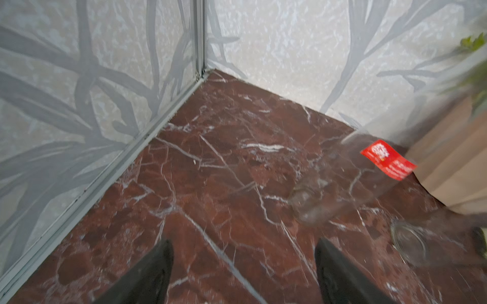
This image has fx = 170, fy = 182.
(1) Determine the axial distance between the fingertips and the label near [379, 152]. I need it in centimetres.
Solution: 7.8
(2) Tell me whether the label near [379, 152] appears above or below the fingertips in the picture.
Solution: above
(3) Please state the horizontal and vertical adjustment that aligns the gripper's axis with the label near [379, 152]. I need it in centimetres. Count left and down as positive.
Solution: -12.6, -1.6
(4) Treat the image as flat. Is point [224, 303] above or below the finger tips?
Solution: below
